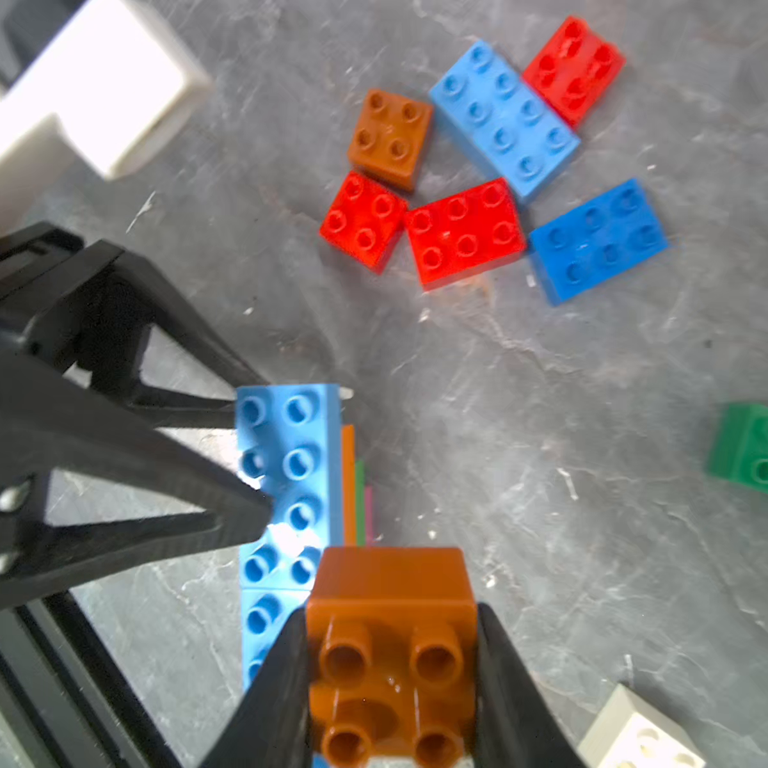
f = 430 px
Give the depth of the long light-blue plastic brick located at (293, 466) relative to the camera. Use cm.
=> Approx. 14.0 centimeters
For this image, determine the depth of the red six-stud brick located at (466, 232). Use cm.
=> Approx. 19.4 centimeters
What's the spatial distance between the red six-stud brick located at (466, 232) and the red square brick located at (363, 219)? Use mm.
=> Approx. 47 millimeters
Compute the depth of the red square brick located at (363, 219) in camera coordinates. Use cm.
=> Approx. 19.9 centimeters
